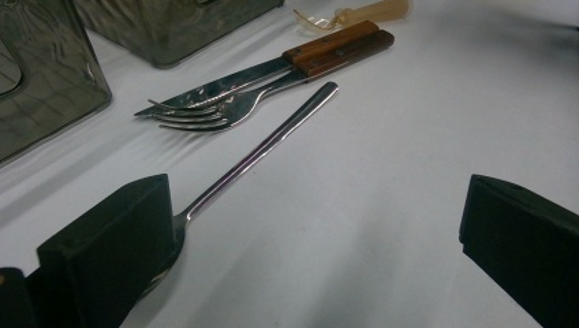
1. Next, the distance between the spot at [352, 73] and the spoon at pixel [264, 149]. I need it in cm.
10.2 centimetres
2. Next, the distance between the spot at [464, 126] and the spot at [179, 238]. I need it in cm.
18.7 centimetres
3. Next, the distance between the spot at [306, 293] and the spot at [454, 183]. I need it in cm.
10.4 centimetres
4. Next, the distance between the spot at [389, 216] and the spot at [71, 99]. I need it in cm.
17.3 centimetres
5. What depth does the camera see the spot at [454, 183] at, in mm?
163 millimetres
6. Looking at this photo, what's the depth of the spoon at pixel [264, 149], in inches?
6.4 inches
